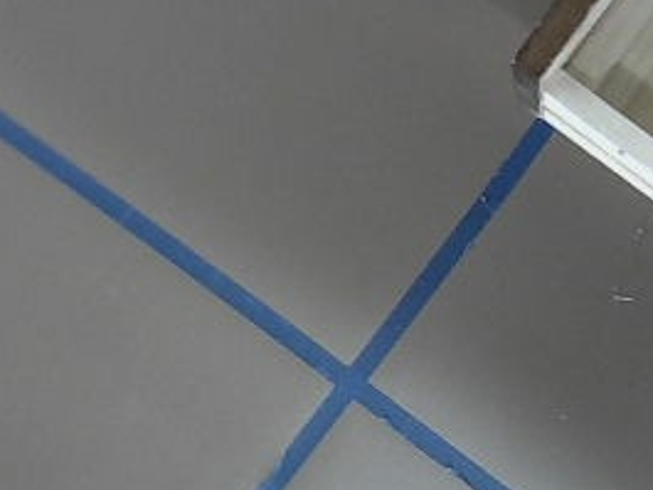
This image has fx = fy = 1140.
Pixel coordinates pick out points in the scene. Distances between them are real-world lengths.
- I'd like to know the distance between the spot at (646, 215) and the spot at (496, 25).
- 105 mm
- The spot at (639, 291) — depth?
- 484 mm
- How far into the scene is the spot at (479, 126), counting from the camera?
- 491 mm
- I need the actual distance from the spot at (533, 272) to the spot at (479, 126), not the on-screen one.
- 67 mm
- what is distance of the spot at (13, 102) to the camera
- 514 mm
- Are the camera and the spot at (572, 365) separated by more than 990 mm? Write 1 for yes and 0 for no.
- 0
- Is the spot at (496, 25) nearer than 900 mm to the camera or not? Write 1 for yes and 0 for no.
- 1
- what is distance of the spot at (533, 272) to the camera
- 489 mm
